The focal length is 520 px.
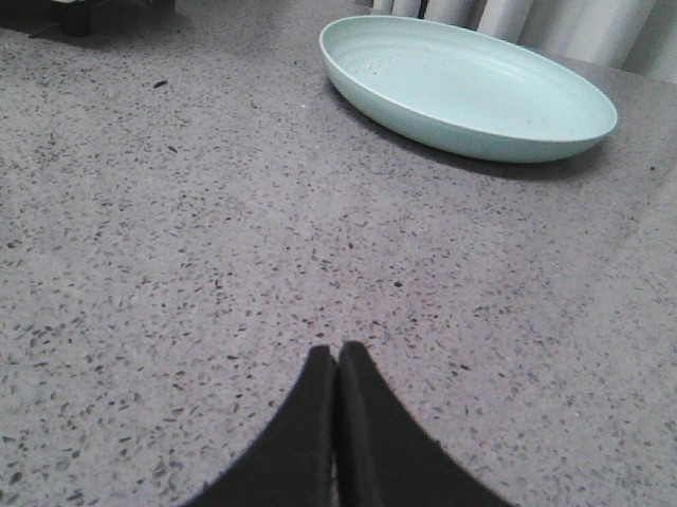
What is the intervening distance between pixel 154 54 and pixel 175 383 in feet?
0.852

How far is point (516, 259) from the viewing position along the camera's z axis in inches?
9.49

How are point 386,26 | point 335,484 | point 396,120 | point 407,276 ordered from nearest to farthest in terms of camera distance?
point 335,484 < point 407,276 < point 396,120 < point 386,26

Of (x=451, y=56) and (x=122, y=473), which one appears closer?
(x=122, y=473)

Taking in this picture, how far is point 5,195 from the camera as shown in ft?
0.671

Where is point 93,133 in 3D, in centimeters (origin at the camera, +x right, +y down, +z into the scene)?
(-12.0, -5.3, 25.2)

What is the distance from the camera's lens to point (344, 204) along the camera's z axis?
0.248 m

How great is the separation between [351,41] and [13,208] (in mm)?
274

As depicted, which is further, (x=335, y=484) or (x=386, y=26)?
(x=386, y=26)

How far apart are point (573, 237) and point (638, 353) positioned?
7.6 cm

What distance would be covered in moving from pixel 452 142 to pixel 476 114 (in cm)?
9.0

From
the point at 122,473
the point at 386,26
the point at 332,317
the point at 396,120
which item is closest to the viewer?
the point at 122,473

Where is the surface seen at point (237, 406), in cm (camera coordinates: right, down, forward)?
(-3.1, 4.8, 15.3)

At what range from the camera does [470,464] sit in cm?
15.4

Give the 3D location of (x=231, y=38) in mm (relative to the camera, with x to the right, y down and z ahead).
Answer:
(-84, -154, 394)

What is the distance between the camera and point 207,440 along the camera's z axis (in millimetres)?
144

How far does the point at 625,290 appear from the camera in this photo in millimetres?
238

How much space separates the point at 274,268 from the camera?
8.00 inches

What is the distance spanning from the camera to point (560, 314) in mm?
216

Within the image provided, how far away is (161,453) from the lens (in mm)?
138

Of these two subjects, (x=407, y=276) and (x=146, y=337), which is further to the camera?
(x=407, y=276)

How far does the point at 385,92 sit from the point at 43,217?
234 mm

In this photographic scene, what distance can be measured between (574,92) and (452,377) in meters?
0.294
